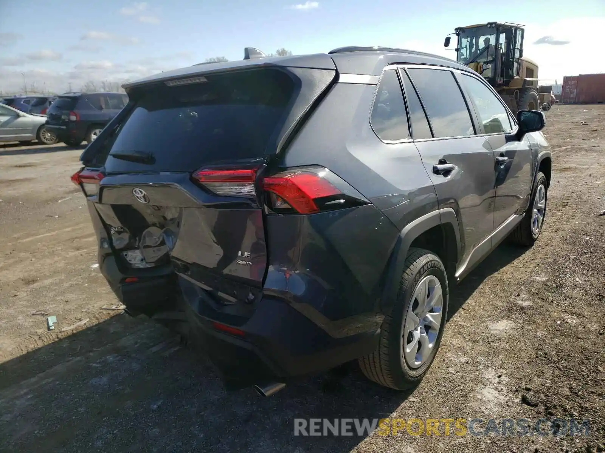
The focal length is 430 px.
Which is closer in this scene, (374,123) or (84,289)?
(374,123)

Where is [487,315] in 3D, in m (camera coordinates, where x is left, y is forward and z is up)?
(-1.45, 3.37, -0.70)

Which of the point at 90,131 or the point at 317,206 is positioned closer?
the point at 317,206

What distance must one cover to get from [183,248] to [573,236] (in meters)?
4.56

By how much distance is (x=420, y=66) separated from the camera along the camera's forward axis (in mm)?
2924

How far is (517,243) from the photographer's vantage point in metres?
4.71

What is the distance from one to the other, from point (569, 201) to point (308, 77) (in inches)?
228

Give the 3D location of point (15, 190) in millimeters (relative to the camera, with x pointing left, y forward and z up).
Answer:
(5798, 8711, 738)

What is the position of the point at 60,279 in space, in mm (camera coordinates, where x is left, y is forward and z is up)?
(2486, 4430, -546)

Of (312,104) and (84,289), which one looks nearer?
(312,104)

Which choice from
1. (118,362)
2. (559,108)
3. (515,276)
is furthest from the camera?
(559,108)

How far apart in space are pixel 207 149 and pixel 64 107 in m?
15.2

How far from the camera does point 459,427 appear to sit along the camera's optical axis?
7.52ft

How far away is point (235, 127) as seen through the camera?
203 cm

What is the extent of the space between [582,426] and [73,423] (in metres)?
2.77

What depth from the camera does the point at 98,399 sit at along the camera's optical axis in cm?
267

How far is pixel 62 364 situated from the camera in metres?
3.05

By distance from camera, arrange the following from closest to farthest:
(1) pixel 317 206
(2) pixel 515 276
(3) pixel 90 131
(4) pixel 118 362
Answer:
1. (1) pixel 317 206
2. (4) pixel 118 362
3. (2) pixel 515 276
4. (3) pixel 90 131

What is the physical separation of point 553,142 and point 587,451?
12646 millimetres

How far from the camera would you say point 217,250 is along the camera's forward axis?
2.01 meters

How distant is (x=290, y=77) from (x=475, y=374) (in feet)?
6.84

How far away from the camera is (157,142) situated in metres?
2.27

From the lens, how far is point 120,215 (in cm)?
246
